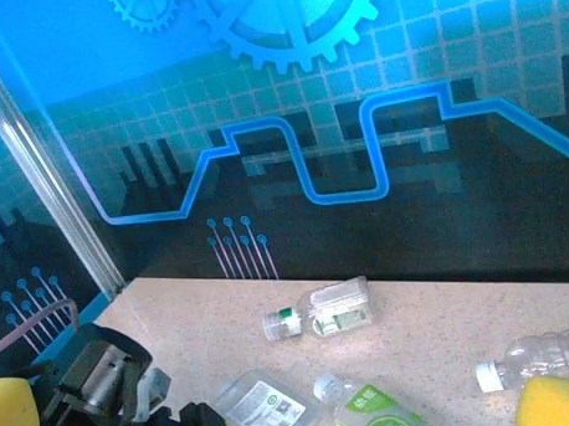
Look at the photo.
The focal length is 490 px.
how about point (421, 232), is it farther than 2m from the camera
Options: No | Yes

No

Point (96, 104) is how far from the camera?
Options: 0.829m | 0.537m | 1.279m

0.829m

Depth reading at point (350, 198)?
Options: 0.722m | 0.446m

0.722m

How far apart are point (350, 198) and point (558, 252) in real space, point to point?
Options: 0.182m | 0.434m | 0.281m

0.281m

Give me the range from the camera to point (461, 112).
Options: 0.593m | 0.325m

0.593m

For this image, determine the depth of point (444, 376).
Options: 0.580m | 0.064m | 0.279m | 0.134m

0.580m

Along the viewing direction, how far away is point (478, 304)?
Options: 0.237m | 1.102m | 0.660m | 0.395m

0.660m

